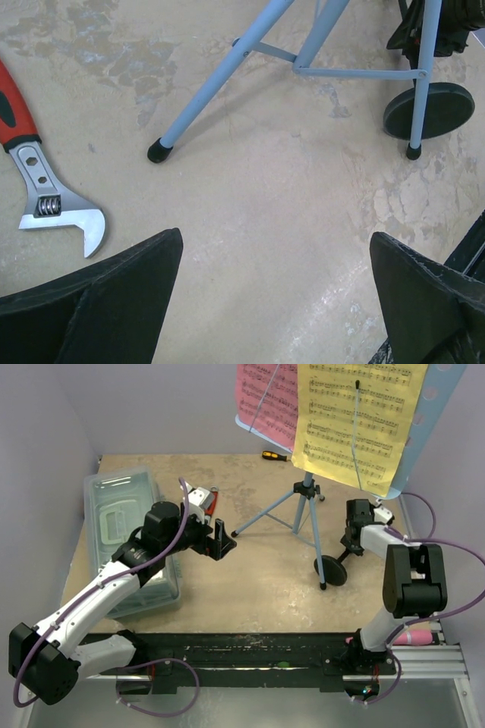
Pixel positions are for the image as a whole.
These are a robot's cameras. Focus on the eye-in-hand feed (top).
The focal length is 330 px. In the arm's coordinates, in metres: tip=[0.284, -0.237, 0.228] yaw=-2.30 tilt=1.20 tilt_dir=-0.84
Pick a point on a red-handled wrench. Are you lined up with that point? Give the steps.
Red-handled wrench: pixel (12, 129)
Going straight down, the gripper lands at: (223, 273)
Error right in the image ≈ -0.209 m
Error up in the image ≈ 0.121 m
Image right, in the arm's axes = (cos(yaw), sin(yaw)) = (cos(-2.30), sin(-2.30)) = (-0.666, -0.746)
Image up, in the arm's axes = (-sin(yaw), cos(yaw)) = (0.746, -0.666)
Move = error right · image right + error up · image up = -0.209 · (-0.666, -0.746) + 0.121 · (0.746, -0.666) = (0.229, 0.075) m
Goal = tip + move = (0.284, -0.237) + (0.229, 0.075) = (0.513, -0.162) m
Distance to move = √(0.229² + 0.075²) = 0.241 m
Lined up (within 0.02 m)? 0.241 ≥ 0.02, so no
